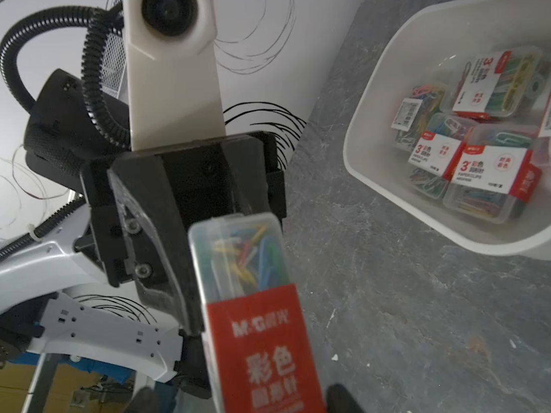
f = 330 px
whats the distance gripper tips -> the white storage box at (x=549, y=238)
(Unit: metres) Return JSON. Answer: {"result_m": 0.184}
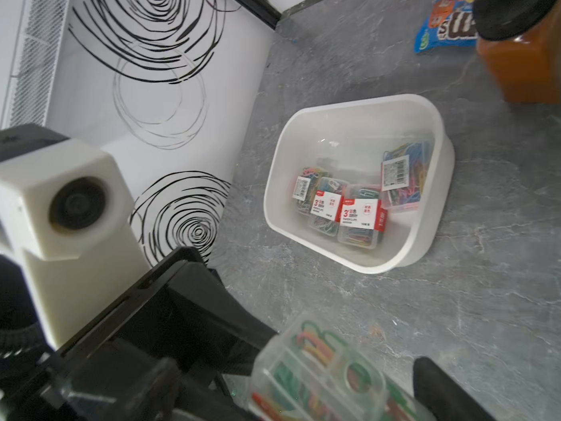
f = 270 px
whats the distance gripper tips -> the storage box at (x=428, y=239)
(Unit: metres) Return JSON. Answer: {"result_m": 0.204}
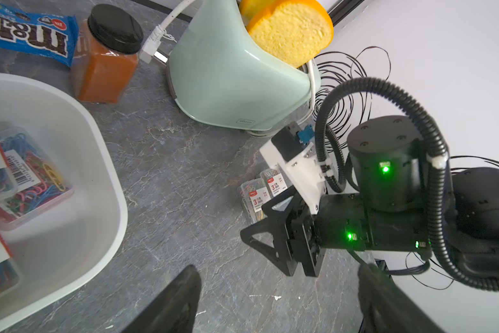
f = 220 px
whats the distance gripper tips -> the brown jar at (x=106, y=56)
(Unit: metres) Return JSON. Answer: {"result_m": 0.244}
